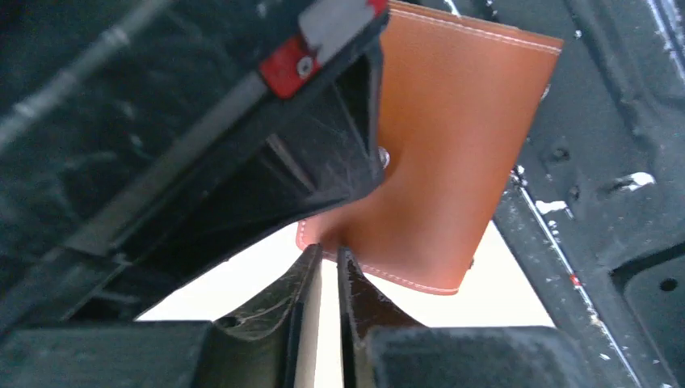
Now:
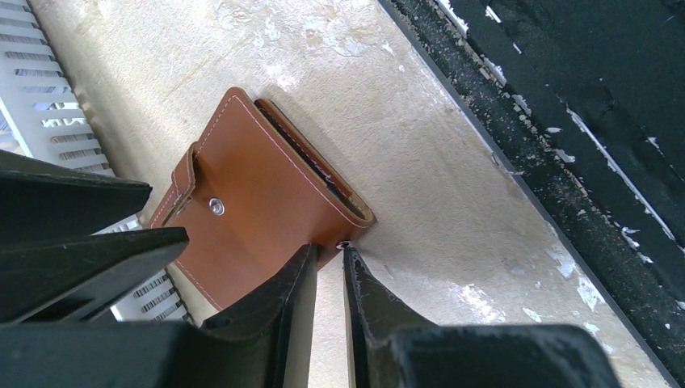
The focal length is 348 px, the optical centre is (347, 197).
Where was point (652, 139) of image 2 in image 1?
out of view
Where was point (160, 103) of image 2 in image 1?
out of view
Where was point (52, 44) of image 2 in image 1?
out of view
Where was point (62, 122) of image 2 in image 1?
out of view
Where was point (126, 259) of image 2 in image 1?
moved
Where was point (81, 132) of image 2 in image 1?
out of view
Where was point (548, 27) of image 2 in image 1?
out of view
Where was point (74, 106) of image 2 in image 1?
out of view
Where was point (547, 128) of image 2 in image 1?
out of view
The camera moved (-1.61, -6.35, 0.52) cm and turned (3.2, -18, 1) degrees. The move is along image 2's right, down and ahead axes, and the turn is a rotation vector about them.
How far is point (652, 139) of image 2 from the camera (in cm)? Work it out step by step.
Same point in image 1: out of view, so can't triangulate
Depth by eye ≈ 9.7 cm
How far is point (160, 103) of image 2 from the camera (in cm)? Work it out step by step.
Same point in image 1: out of view, so can't triangulate
Depth by eye ≈ 18.1 cm
